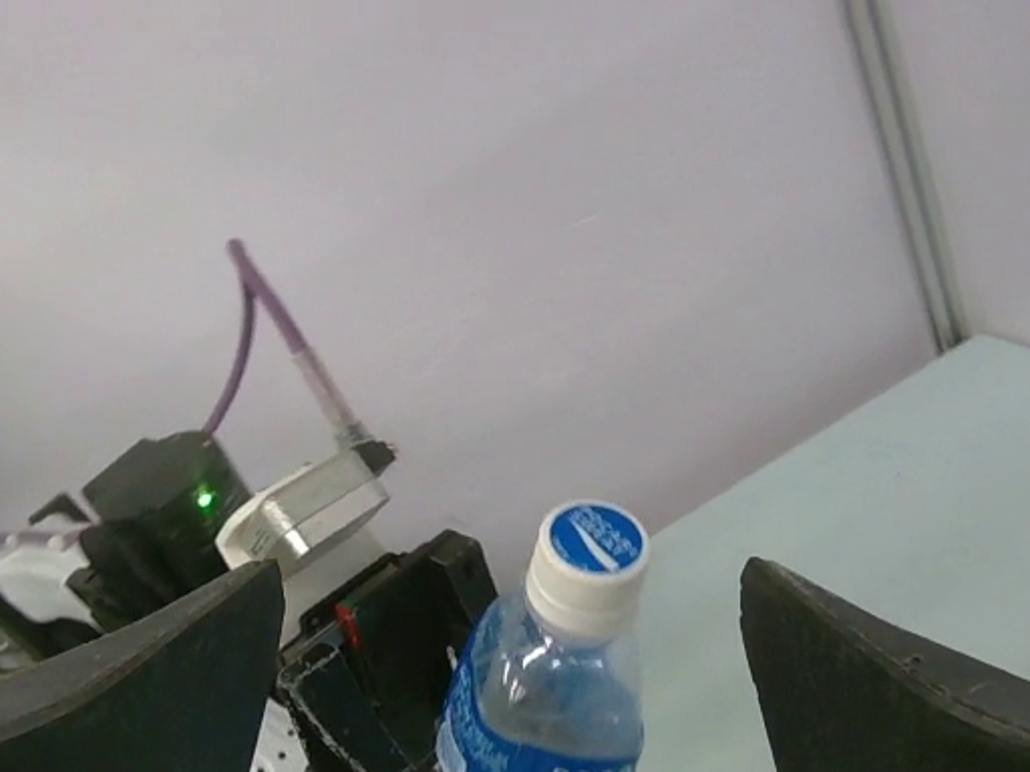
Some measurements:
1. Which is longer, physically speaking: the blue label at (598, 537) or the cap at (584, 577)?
The cap.
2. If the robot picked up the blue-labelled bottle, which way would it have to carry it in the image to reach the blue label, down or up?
Up.
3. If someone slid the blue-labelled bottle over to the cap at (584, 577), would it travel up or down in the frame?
Up.
